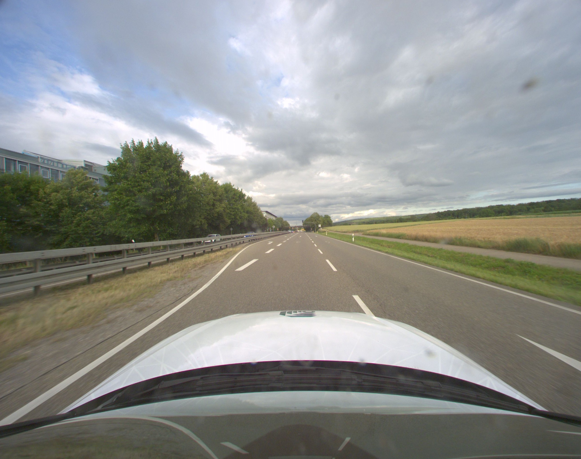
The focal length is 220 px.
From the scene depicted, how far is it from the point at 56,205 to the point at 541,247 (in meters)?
44.0

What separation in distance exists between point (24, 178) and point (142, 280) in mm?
35562

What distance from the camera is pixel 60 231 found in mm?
26905

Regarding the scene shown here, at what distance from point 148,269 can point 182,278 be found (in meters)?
3.10

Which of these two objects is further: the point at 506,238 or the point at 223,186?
the point at 223,186

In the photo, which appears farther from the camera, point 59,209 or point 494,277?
point 59,209

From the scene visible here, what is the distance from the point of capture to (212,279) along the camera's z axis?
673cm

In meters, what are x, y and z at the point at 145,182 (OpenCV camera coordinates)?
(-16.09, -4.85, 23.50)

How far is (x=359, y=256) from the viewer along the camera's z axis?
11.9 m

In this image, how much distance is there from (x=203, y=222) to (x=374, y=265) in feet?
118

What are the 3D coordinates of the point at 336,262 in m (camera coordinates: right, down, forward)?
(1.90, 1.52, 9.81)

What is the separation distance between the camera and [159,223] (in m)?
27.0

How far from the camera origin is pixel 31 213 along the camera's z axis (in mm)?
24102

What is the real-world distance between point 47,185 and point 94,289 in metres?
36.1

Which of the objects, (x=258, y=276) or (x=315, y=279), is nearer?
(x=315, y=279)

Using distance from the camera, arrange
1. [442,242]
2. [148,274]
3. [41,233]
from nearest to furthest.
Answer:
[148,274], [442,242], [41,233]

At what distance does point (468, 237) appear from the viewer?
19559mm

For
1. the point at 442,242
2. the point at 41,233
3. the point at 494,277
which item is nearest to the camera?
the point at 494,277

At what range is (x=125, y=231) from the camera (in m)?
24.3

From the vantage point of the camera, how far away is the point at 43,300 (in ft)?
16.3

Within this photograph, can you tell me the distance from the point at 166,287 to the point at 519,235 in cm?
2384

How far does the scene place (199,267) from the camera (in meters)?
9.21

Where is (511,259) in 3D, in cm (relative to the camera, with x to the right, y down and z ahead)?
(1116, 157, 1119)
